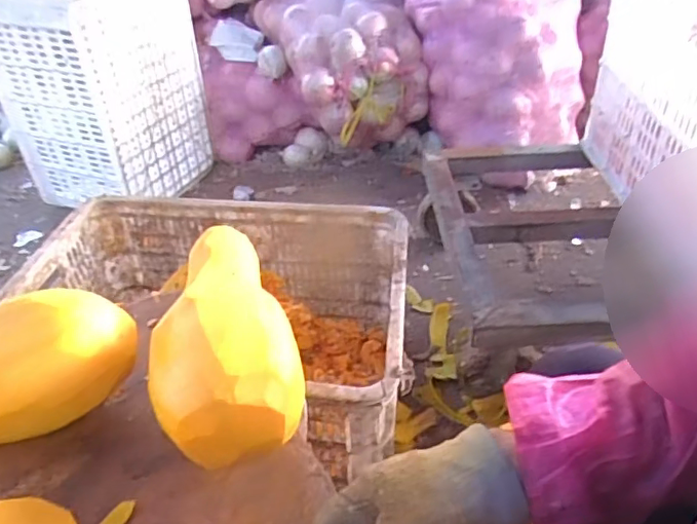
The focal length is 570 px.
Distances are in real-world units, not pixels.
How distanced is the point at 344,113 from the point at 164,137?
0.43m

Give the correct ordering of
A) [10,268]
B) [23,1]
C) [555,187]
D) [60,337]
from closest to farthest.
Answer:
[60,337], [23,1], [10,268], [555,187]

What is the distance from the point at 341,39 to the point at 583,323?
859 mm

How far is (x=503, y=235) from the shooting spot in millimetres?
952

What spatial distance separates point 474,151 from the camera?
1.15 meters

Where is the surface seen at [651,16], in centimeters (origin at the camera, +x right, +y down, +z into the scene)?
(57.3, -46.4, 108.5)

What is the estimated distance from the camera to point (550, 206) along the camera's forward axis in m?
1.36

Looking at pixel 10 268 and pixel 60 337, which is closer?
pixel 60 337

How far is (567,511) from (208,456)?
0.788 ft

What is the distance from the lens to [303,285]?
950mm

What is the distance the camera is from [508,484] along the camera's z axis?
0.33m

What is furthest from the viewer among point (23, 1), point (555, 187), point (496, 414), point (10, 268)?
point (555, 187)

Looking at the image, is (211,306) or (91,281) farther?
(91,281)

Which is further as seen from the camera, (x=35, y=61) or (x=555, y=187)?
(x=555, y=187)

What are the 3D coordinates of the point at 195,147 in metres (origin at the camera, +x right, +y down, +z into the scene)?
(-0.385, -0.288, 1.421)

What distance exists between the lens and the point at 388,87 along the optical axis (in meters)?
1.35

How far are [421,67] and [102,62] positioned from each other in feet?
2.34

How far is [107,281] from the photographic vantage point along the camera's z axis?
0.96 meters

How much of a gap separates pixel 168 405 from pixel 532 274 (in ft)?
2.81

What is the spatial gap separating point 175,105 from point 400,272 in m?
0.85

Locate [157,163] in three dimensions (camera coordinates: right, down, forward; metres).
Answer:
(-0.445, -0.229, 1.315)

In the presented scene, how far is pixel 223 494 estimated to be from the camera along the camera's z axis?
18.92 inches

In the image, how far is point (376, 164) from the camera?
5.029ft
